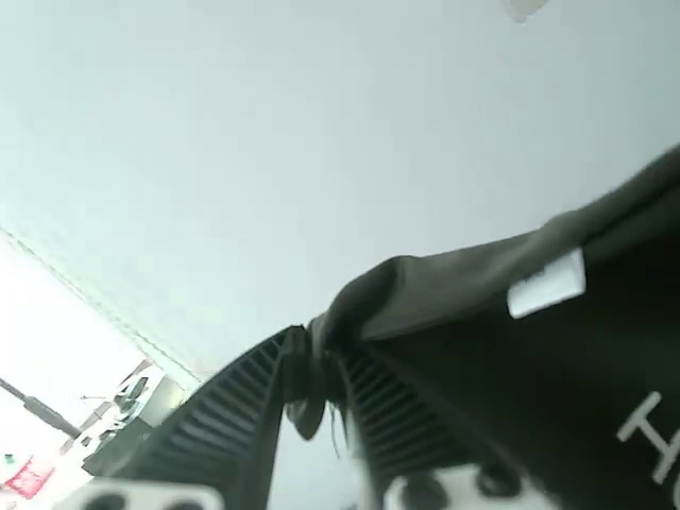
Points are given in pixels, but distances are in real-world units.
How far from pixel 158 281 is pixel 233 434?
1.831ft

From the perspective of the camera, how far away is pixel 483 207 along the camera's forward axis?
0.557 m

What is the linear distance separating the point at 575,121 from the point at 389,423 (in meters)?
0.523

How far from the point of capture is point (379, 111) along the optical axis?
1.725ft

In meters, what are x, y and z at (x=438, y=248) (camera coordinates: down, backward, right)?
(-0.003, -0.571, 0.127)

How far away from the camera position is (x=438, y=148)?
53.6cm

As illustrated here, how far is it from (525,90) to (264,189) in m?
0.304

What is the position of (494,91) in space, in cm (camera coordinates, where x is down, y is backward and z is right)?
(-16.8, -51.4, 17.4)

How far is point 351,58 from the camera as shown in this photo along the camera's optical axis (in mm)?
510

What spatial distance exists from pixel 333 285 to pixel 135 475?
1.695 ft

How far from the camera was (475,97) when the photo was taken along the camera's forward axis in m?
0.516

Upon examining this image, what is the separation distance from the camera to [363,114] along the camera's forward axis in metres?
0.528

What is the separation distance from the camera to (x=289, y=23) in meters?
0.503

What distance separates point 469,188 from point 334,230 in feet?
0.531

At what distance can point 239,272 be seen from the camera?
23.71 inches

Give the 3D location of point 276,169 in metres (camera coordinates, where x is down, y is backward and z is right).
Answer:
(-0.094, -0.555, -0.062)

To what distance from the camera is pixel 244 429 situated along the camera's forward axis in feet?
0.304

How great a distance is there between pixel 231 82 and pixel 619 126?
0.421 meters
